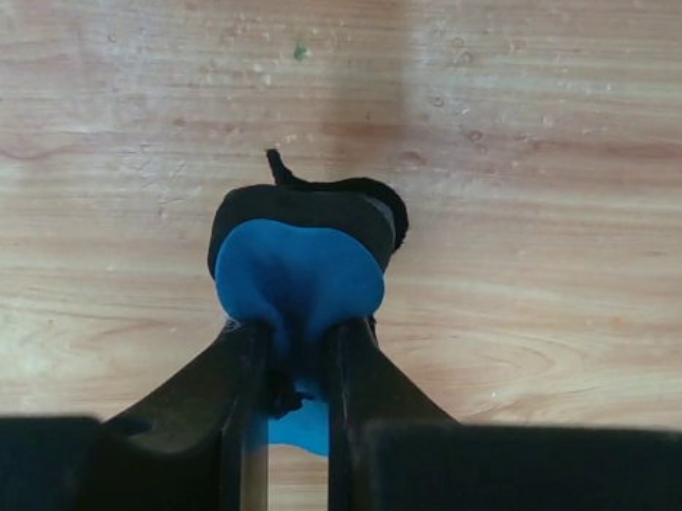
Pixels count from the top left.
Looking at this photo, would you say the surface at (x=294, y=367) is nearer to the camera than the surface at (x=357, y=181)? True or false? true
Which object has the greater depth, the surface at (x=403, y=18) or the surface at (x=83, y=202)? surface at (x=83, y=202)
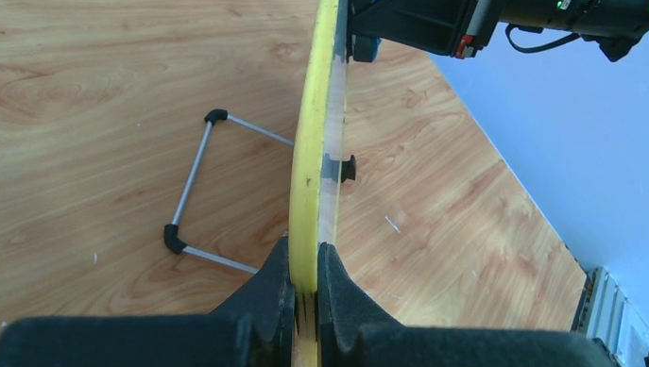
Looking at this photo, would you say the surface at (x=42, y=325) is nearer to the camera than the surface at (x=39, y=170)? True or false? true
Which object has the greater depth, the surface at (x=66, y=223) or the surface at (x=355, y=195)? surface at (x=355, y=195)
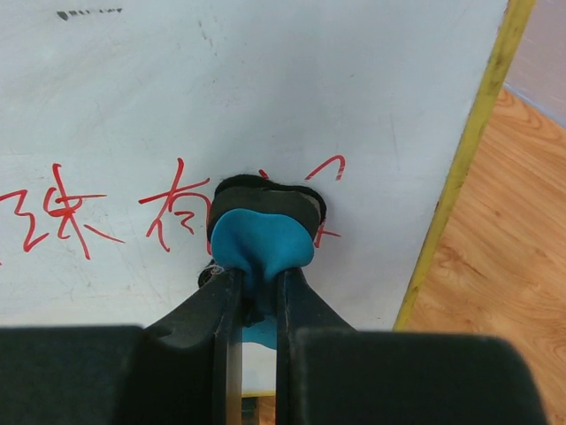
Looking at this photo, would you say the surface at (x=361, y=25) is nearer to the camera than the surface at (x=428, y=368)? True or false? false
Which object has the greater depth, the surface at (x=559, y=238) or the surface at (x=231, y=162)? surface at (x=559, y=238)
